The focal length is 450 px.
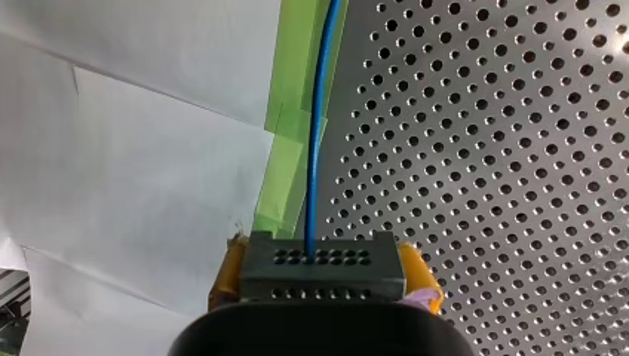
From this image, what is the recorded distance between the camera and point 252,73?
14.40 inches

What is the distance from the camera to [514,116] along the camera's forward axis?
1.103 feet

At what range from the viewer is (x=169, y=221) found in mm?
452

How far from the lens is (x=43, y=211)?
1.636 feet

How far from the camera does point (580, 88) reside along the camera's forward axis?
32.0 cm

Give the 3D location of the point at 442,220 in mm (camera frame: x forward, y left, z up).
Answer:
(382, -108, -25)

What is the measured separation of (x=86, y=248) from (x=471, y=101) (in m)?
0.43

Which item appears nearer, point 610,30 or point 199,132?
point 610,30

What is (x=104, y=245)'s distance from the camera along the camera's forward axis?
19.44 inches

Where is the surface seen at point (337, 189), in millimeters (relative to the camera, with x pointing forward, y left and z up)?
(389, -18, 1)

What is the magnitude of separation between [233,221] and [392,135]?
17.2 centimetres

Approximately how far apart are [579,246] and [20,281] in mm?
630

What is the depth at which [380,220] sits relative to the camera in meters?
0.39

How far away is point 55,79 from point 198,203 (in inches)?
6.90

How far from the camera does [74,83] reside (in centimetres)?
41.6

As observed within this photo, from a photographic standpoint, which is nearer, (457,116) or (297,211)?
(457,116)

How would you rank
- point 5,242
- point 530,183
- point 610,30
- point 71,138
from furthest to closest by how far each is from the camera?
point 5,242 > point 71,138 > point 530,183 > point 610,30

